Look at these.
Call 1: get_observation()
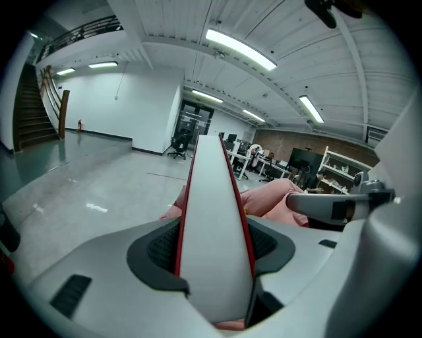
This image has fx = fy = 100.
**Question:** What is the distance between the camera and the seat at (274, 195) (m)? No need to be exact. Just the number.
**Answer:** 0.5

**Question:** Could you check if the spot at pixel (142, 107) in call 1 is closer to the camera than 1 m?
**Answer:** Nope.

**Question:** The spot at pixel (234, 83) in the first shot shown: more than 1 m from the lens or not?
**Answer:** Yep.

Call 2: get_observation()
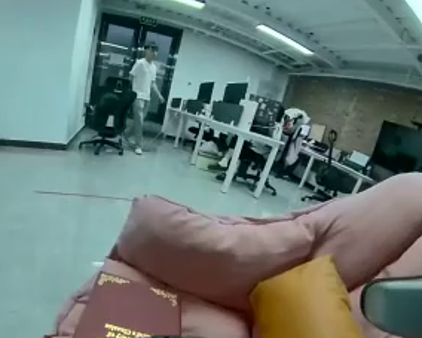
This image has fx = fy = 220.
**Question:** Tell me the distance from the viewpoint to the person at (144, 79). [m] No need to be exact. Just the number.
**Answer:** 3.3

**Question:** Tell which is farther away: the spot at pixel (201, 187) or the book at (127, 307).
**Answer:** spot at pixel (201, 187)

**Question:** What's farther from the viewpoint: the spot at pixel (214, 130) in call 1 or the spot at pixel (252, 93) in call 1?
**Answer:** spot at pixel (214, 130) in call 1

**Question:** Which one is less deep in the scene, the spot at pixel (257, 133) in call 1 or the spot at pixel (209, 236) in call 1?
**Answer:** spot at pixel (209, 236) in call 1

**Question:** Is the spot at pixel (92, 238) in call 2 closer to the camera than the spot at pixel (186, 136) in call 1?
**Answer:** Yep.

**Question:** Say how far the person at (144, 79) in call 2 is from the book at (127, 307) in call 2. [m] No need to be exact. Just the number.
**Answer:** 3.5

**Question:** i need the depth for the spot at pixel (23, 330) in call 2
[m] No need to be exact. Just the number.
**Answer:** 0.5

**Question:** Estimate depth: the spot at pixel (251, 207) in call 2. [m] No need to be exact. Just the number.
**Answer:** 2.5

